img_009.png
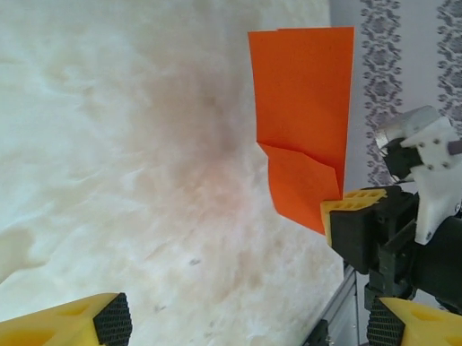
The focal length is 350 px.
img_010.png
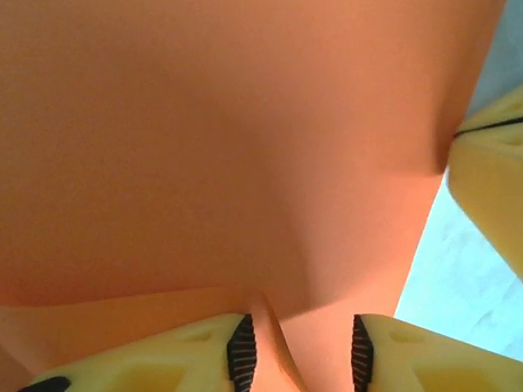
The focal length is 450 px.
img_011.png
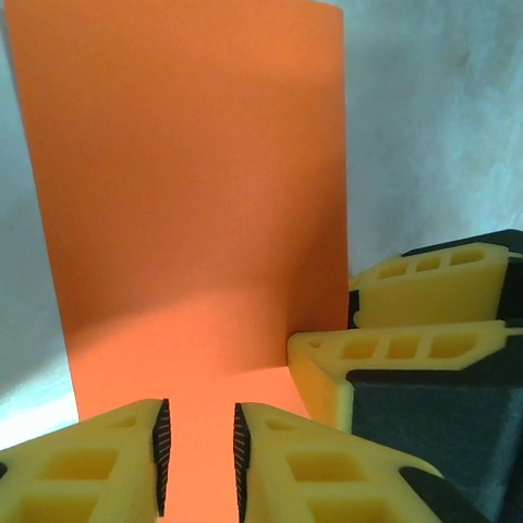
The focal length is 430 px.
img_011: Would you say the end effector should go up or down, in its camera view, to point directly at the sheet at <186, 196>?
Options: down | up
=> up
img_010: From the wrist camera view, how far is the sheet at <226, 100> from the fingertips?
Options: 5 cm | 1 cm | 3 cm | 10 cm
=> 5 cm
